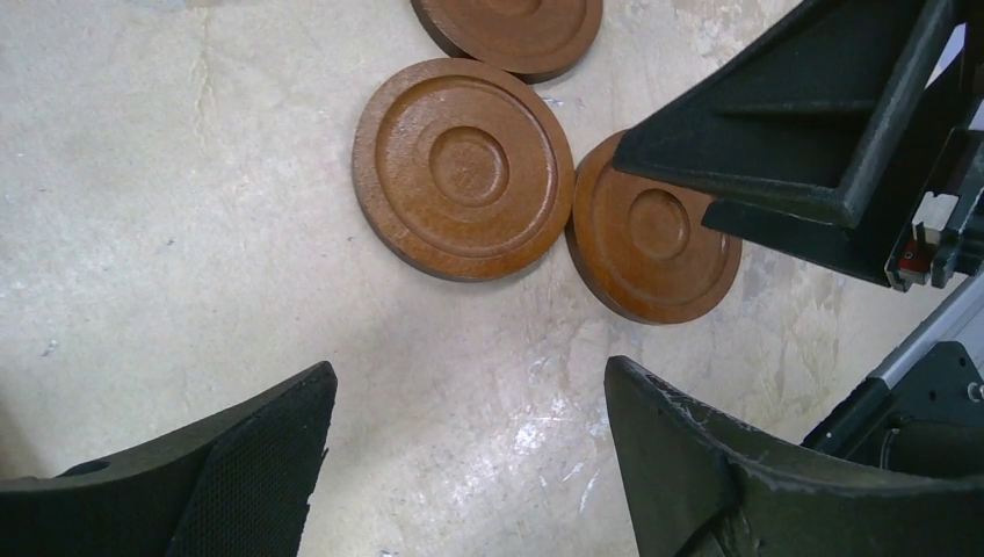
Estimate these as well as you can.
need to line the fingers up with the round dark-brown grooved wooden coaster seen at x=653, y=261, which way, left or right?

Right!

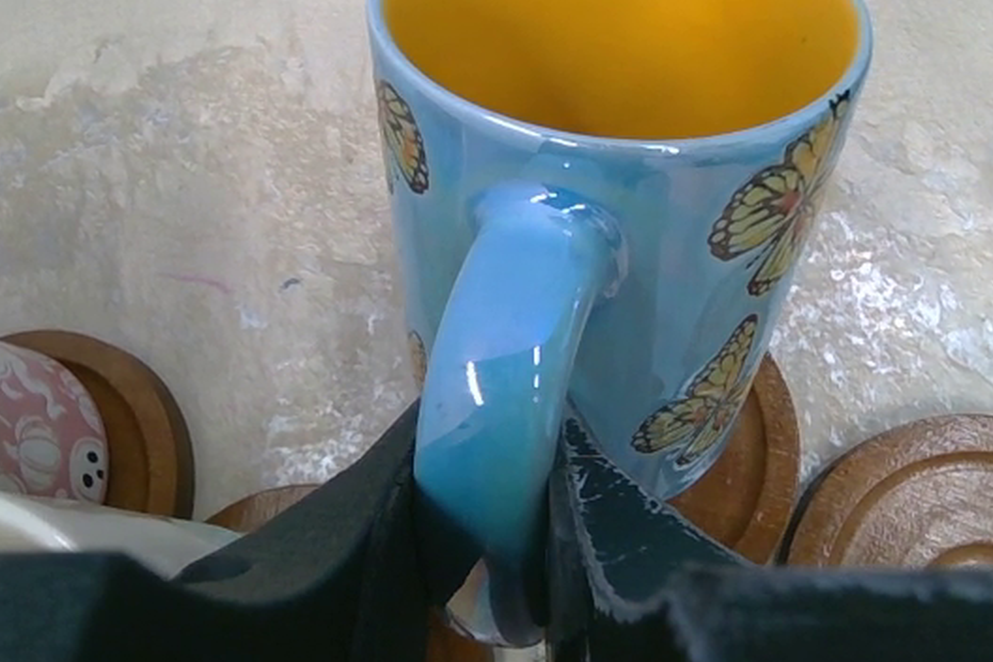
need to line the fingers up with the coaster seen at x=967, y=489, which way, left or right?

Right!

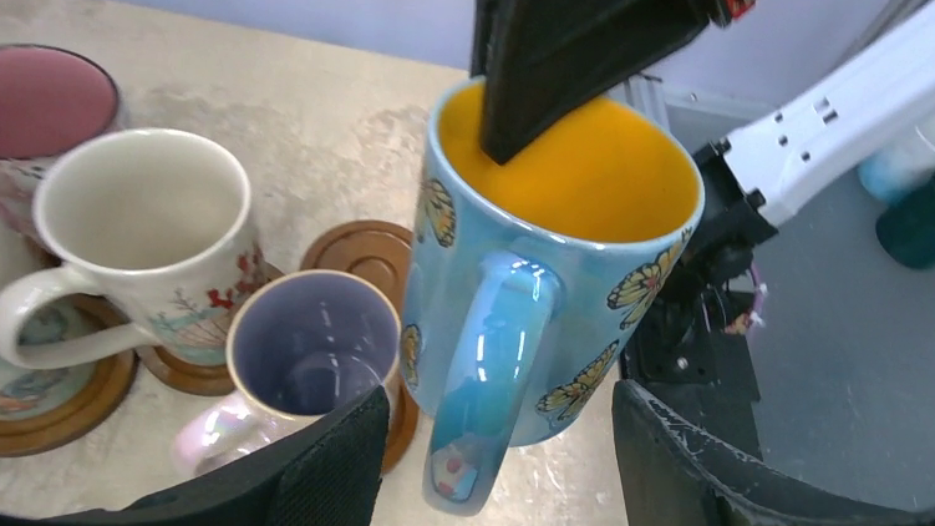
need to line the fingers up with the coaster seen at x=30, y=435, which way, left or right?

Left!

